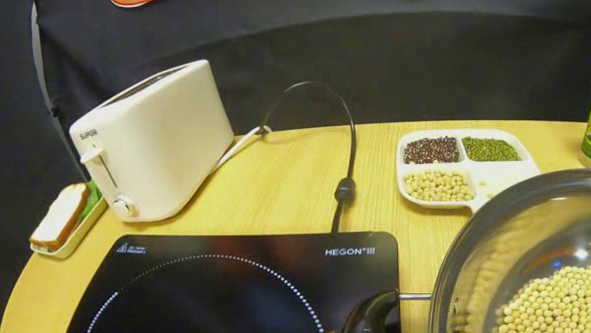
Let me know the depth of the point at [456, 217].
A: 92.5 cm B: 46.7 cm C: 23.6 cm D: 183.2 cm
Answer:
C
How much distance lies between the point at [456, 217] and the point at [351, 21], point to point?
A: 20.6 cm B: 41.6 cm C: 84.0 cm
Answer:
B
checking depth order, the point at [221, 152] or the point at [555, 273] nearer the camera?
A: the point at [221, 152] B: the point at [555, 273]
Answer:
B
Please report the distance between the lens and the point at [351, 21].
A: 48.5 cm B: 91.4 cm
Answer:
A
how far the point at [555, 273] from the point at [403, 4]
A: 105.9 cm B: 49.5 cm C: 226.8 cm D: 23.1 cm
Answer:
B
